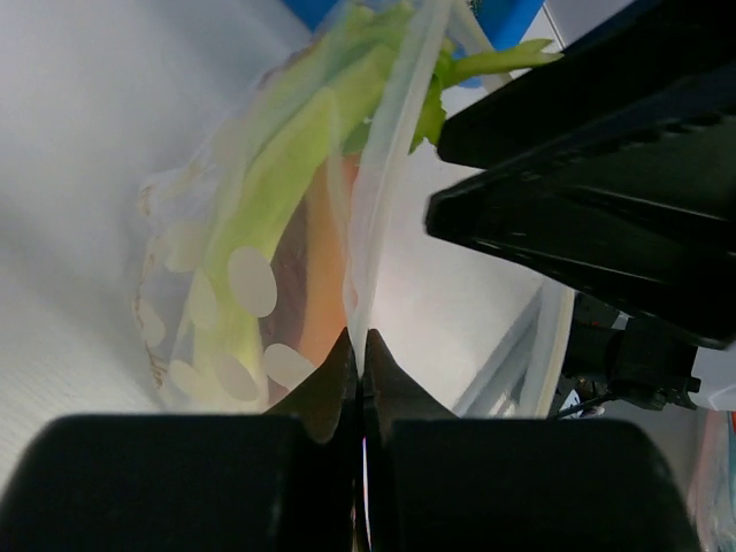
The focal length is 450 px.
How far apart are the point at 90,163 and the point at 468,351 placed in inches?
14.47

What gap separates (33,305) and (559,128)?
316 mm

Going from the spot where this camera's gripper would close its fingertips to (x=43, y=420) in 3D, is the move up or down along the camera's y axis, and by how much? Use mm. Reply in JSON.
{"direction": "down", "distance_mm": 72}

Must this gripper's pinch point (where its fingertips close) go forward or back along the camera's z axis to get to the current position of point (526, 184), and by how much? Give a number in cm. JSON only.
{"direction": "back", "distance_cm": 3.9}

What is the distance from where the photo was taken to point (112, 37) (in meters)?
0.30

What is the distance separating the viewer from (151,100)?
0.31m

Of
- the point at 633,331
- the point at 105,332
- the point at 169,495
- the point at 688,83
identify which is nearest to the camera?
the point at 169,495

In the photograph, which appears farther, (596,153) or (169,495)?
(596,153)

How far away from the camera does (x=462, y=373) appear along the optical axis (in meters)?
0.46

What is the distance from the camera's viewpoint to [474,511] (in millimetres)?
29

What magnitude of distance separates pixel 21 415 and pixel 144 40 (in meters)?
0.26

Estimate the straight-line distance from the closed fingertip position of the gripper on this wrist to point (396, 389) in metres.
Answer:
0.06

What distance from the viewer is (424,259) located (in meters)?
0.43

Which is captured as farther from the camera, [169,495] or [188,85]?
[188,85]

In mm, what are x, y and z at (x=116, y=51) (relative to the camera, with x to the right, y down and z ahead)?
(-173, -156, 302)

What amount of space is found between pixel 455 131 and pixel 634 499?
0.465 feet

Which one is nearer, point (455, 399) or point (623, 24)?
point (623, 24)

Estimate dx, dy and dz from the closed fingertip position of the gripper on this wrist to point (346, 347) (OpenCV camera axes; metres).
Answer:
(-0.004, -0.001, -0.028)

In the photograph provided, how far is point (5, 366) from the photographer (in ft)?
0.91

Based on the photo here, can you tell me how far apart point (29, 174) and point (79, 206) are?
3.3 centimetres

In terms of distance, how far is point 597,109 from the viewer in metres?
0.14

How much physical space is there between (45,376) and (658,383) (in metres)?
0.49

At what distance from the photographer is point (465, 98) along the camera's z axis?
1.480ft

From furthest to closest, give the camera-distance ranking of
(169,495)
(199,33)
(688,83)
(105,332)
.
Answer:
(199,33) > (105,332) > (688,83) > (169,495)

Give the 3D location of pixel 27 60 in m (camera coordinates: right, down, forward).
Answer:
(-0.215, -0.138, 0.279)

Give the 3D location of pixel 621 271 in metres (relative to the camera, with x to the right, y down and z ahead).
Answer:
(0.068, -0.002, 0.120)

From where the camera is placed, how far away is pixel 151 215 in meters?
0.32
